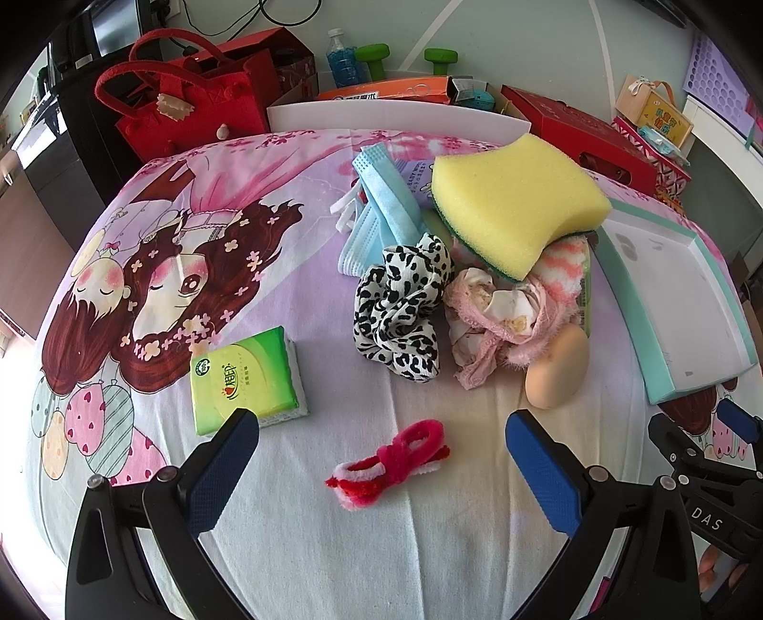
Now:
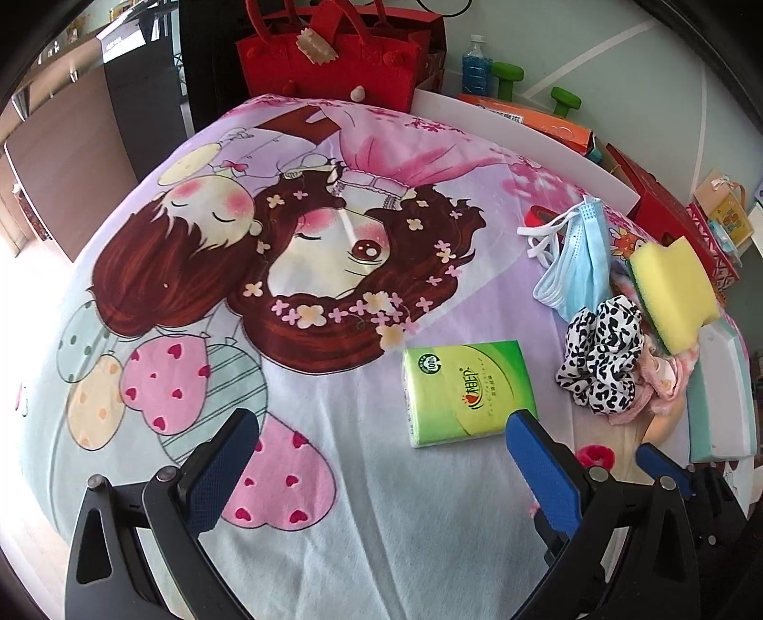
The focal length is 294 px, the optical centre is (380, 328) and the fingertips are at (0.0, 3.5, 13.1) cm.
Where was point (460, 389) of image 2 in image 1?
[221, 383]
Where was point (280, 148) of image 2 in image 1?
[144, 216]
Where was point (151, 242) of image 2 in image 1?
[68, 325]
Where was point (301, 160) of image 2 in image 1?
[158, 221]
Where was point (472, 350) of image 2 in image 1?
[235, 347]
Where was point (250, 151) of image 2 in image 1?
[123, 228]
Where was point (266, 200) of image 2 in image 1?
[131, 267]
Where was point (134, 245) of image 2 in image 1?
[60, 330]
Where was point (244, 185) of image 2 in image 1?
[118, 260]
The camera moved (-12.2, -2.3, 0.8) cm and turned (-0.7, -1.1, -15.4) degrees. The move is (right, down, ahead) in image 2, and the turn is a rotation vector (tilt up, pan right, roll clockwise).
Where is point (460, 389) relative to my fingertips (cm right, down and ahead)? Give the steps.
In image 1: (221, 383)
Lens distortion: too large to triangulate
Estimated depth ≈ 13.0 cm
Right of the camera ≈ 3.7 cm
Down from the camera ≈ 2.8 cm
Offset = (right, down, depth) - fingertips = (3.7, 2.8, 13.0) - (0.0, 3.5, 13.1) = (3.7, -0.7, -0.1) cm
Would the fingertips close on that exact spot? maybe
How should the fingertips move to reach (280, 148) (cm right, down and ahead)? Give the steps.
In image 1: (144, 216)
Lens distortion: too large to triangulate
Estimated depth ≈ 22.8 cm
Right of the camera ≈ -9.4 cm
Down from the camera ≈ -17.0 cm
Offset = (right, down, depth) - fingertips = (-9.4, -17.0, 22.8) - (0.0, 3.5, 13.1) = (-9.4, -20.5, 9.7) cm
Would the fingertips close on that exact spot? no
